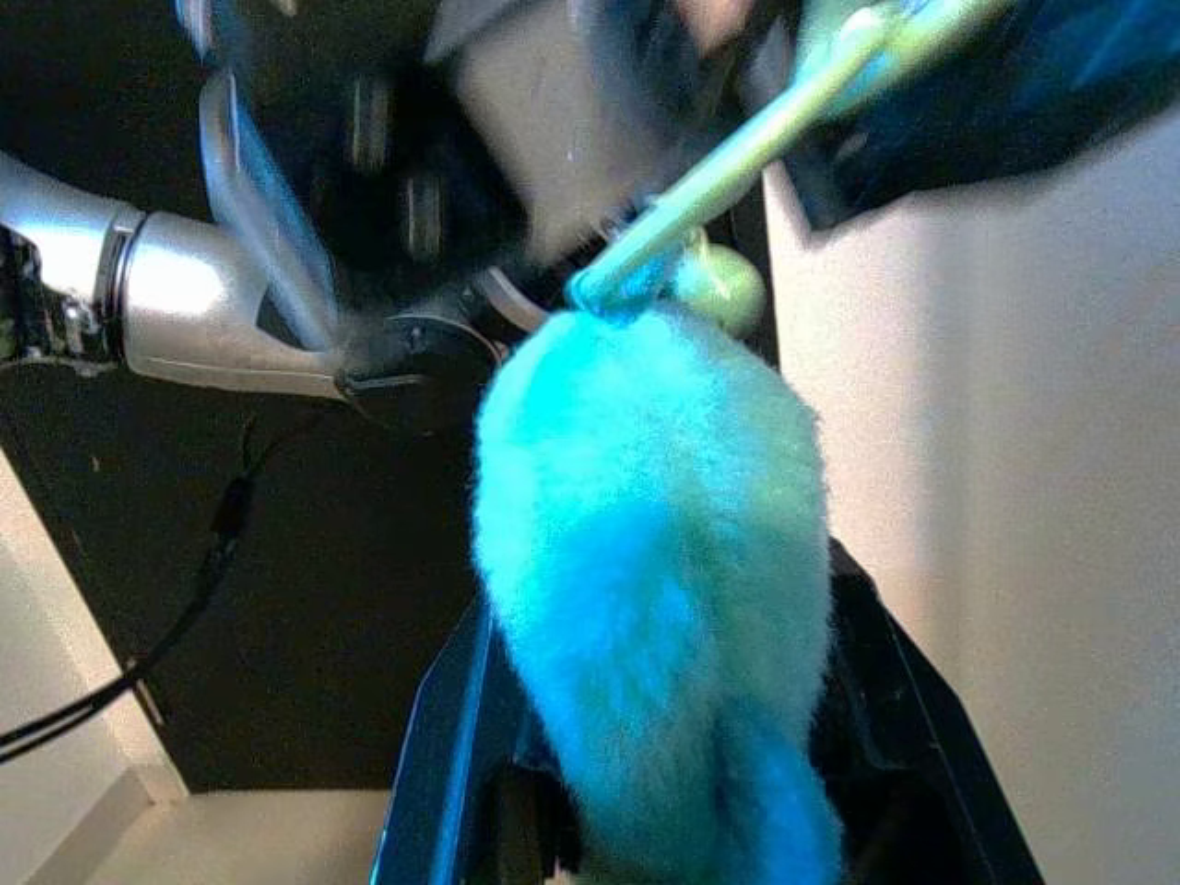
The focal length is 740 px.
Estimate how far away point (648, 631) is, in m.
0.06
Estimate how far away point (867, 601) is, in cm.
8.2
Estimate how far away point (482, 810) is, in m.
0.07
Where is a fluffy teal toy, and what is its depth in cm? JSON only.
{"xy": [653, 533], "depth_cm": 6.5}
